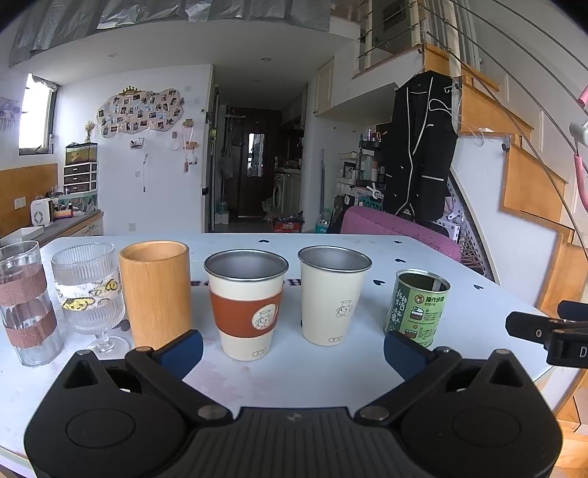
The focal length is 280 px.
Operator: Any idea how far the spot at pixel 295,216 is from the brown sleeve located at 248,305 in m?
Robot: I'd say 2.91m.
Operator: How far into the scene is the spot at pixel 368,203, counting from the camera in m?
Robot: It's roughly 1.66m from the lens.
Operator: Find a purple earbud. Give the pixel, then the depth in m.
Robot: I don't see the purple earbud anywhere in the frame.
Operator: Where in the image do you see a white table, and how far from the camera (in m)?
Robot: 331,375, 0.28m
Operator: Give the pixel coordinates of a wooden cup.
Robot: 156,292
Operator: If I'm looking through this camera, how far away is the spot at pixel 109,132 in m?
Robot: I'd say 2.03m.
